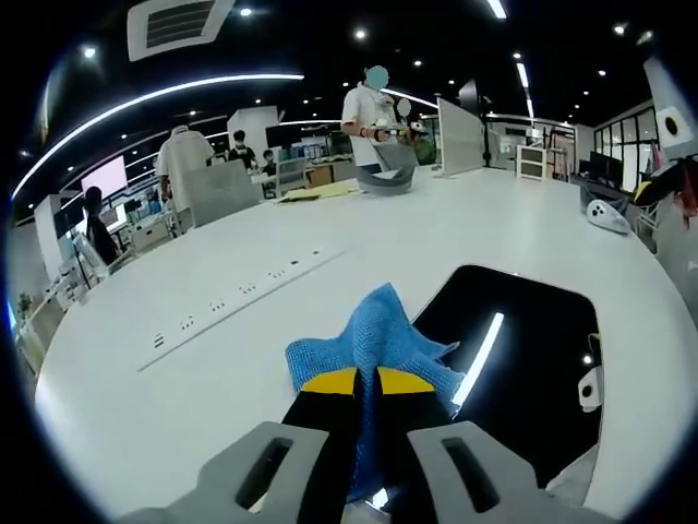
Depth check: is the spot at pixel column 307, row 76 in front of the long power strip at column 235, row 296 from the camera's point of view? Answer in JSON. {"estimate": false}
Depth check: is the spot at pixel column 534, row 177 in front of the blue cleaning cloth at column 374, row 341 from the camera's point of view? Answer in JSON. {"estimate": false}
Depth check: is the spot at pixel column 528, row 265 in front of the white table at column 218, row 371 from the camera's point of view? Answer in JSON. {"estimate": false}
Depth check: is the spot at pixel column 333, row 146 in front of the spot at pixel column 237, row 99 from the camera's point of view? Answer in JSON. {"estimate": false}
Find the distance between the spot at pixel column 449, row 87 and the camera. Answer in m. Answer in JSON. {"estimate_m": 4.08}
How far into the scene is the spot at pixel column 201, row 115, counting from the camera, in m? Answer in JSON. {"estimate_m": 3.58}
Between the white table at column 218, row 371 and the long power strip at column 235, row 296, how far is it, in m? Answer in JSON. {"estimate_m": 0.11}
